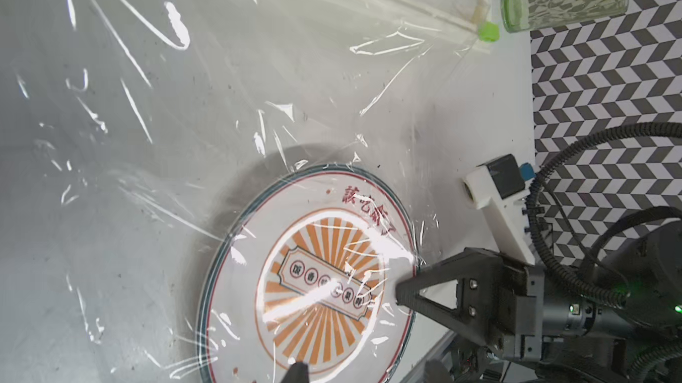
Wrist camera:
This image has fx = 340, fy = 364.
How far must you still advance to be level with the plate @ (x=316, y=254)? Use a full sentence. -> In the pointing direction, the distance still to close between the jaws and the plate @ (x=316, y=254) is 14 centimetres.
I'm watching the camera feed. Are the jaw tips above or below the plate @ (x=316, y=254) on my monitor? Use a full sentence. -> The jaw tips appear below the plate @ (x=316, y=254) in the shot.
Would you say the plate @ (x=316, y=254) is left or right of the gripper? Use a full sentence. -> To line up with the plate @ (x=316, y=254), the gripper must shift left.
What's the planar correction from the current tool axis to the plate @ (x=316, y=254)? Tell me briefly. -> Go 1 centimetre to the left and 8 centimetres down.
